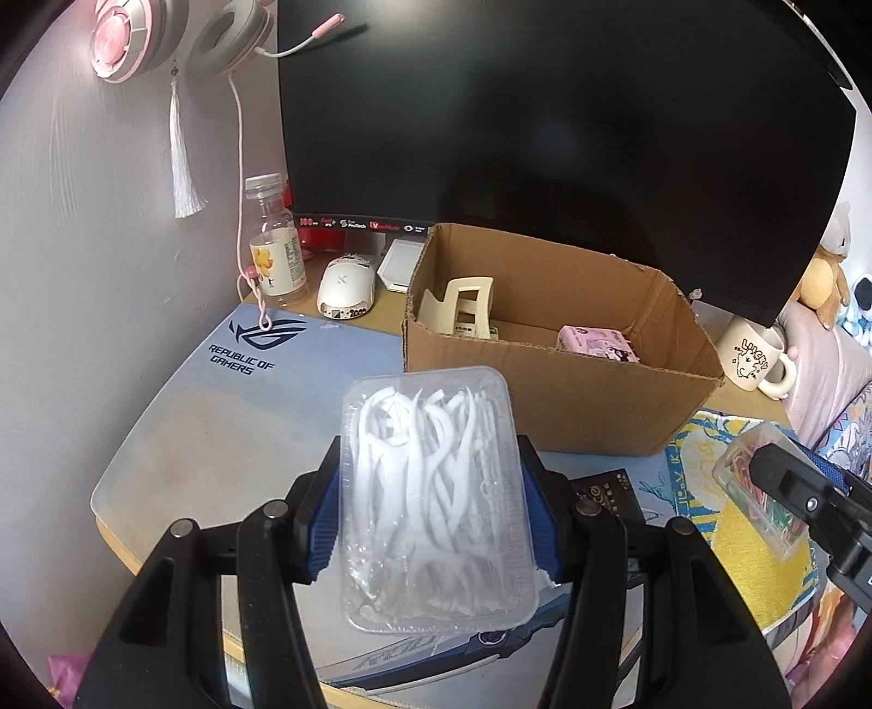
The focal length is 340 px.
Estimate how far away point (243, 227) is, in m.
0.309
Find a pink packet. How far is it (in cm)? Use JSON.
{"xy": [582, 341], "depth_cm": 27.3}
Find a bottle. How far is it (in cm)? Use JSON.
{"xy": [277, 254], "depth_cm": 31.4}
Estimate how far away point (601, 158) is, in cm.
21.8
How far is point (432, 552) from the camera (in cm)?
8.3
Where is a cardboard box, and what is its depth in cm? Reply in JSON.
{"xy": [573, 402], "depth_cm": 19.4}
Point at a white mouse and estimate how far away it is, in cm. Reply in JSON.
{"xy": [346, 294], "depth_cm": 34.1}
